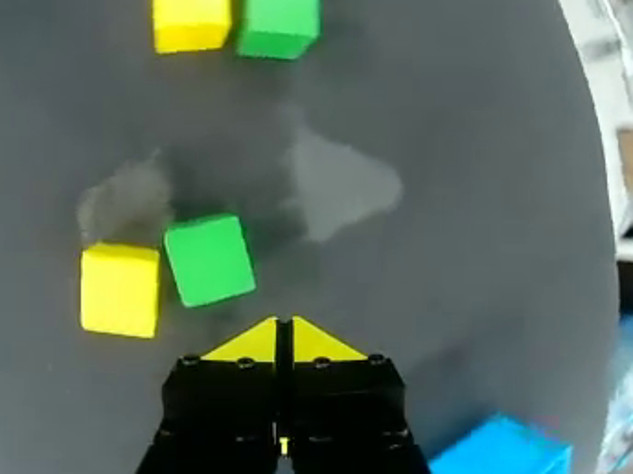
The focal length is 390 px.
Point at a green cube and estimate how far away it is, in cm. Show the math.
Pixel: (210, 261)
Opposite edges: (171, 269), (248, 249)
Size in the image = sqrt((248 - 171)^2 + (269 - 249)^2) = 80 px
Real size ≈ 3.0 cm
Depth = focal length * real size / size in the image = 390 * 3.0 / 80 = 14.6 cm
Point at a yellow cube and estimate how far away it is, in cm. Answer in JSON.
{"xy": [120, 287], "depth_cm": 13.3}
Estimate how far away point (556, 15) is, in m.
0.232
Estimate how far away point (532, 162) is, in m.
0.219
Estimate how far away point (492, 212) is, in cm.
20.9
